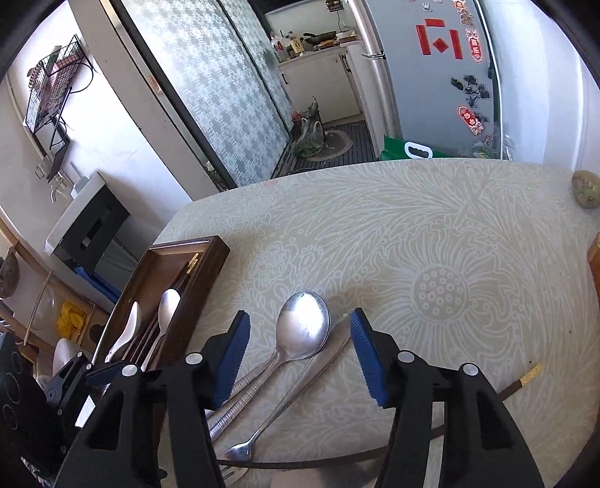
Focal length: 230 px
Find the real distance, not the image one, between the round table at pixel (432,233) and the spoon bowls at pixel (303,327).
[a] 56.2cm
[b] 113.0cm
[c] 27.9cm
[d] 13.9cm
[d]
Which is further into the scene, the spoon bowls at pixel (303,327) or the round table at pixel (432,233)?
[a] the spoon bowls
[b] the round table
[b]
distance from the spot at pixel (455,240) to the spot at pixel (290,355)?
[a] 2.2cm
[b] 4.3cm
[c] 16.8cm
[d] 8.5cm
[c]
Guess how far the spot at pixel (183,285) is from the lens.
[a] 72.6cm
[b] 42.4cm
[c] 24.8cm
[c]
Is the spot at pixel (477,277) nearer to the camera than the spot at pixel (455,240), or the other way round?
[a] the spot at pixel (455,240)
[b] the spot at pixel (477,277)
[b]
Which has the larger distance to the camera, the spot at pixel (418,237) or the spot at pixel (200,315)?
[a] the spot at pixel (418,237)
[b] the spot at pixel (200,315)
[b]
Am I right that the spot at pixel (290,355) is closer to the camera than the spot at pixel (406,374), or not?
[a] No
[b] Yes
[a]
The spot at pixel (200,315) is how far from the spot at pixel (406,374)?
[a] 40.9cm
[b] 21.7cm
[b]
